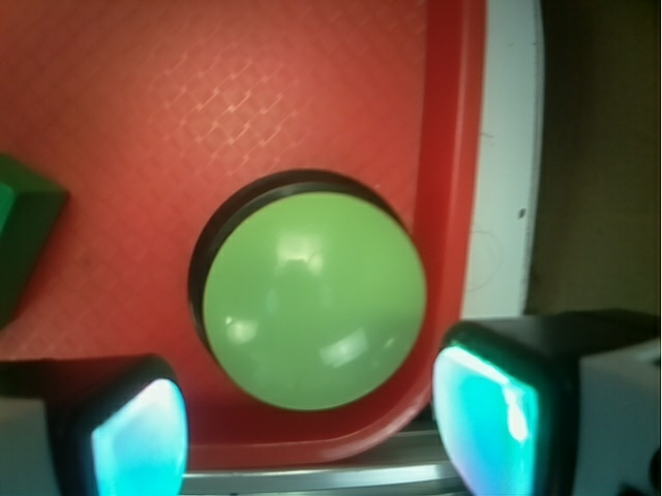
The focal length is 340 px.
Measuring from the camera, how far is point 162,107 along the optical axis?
12.2 cm

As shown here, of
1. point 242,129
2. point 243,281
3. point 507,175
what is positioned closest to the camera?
point 243,281

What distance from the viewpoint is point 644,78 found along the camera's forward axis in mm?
112

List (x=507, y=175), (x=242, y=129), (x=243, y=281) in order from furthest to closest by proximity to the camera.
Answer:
(x=507, y=175) → (x=242, y=129) → (x=243, y=281)

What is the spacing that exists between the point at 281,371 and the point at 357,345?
0.084 feet

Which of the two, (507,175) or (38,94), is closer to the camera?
(38,94)

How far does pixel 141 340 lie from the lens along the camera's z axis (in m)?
0.132

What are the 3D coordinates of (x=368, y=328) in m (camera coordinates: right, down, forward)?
(0.018, 0.025, 0.111)

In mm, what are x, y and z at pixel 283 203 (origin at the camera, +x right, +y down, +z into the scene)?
(-9, -15, 102)

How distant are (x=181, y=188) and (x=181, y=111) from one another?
0.028 metres

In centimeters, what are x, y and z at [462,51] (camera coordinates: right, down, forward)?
(5.6, -7.6, 12.2)

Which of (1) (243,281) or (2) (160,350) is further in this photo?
(2) (160,350)

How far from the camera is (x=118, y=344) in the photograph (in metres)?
0.131

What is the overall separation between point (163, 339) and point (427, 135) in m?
0.134

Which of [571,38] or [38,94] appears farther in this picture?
[571,38]

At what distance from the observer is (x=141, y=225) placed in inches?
4.98

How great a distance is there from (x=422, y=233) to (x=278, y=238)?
0.221ft

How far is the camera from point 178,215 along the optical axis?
12.8cm

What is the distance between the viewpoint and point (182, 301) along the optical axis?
133mm

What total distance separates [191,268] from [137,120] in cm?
5.8

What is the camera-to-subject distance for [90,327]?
0.128 meters

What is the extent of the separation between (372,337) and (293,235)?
4.3 centimetres

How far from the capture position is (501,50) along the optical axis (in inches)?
5.68
